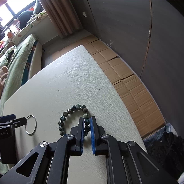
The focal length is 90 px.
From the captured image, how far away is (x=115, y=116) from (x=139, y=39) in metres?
0.508

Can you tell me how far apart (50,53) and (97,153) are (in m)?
1.464

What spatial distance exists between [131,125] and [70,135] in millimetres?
88

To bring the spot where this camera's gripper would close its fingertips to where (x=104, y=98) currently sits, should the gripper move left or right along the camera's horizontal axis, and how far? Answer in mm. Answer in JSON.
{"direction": "right", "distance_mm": 27}

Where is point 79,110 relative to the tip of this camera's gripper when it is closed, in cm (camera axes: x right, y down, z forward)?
(-1.5, -1.2, 2.4)

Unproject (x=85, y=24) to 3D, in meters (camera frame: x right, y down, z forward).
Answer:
(-0.083, -1.106, 1.116)

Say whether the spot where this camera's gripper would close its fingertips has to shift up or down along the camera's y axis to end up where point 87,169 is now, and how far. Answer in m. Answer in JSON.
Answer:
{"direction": "down", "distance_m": 0.077}

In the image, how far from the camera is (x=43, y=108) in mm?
175

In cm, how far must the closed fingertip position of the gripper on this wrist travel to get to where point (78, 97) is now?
5.1

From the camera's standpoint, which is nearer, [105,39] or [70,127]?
[70,127]

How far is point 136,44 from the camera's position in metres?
0.446

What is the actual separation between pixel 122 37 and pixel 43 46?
147.1cm

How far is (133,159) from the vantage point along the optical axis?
4.5 cm

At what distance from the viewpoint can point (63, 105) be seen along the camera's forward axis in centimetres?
16.3

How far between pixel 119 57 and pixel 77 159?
0.855 meters

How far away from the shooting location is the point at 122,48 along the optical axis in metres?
0.645

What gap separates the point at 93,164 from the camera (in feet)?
0.325

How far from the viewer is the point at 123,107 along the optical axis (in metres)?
0.129

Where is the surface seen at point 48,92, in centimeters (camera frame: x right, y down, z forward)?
(-10.6, 0.0, 19.2)

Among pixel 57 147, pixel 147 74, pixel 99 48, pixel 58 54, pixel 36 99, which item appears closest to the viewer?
pixel 57 147

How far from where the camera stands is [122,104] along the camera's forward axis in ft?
0.431

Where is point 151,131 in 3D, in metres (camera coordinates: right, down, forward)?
(0.394, 0.245, 0.432)

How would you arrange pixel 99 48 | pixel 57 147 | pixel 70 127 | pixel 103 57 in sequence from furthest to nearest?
1. pixel 99 48
2. pixel 103 57
3. pixel 70 127
4. pixel 57 147

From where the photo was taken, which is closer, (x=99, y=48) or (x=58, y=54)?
(x=99, y=48)

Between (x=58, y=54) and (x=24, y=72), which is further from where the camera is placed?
(x=58, y=54)

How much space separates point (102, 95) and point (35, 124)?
0.537 ft

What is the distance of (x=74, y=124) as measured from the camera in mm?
140
